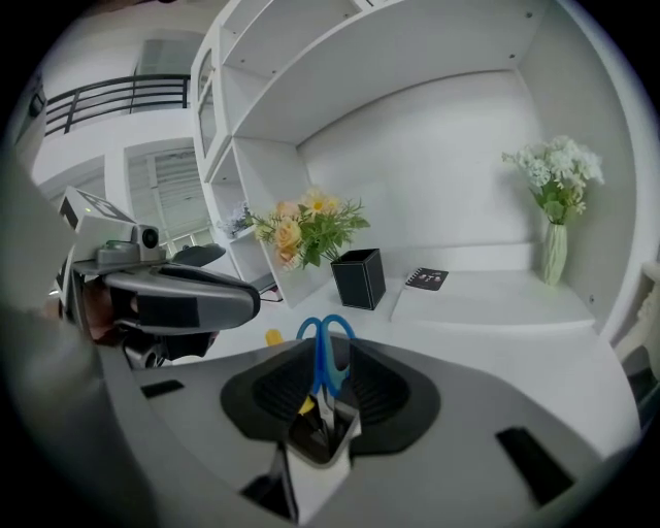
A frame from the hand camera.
The camera sees the black card seen at x=426, y=276 at a depth of 35.8 cm.
By my estimate, the spot at pixel x=457, y=339 is 19.4 cm from the camera.
Of the spot at pixel x=383, y=229 and the spot at pixel x=466, y=218, the camera is closer to the spot at pixel x=466, y=218.
